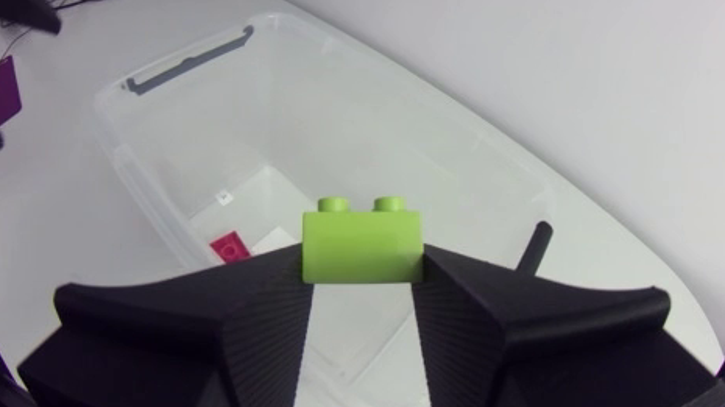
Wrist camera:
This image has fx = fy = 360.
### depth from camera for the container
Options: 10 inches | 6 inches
10 inches

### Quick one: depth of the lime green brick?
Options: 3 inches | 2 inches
3 inches

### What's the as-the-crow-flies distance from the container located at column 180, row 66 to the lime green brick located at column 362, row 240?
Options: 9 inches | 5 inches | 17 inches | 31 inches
9 inches

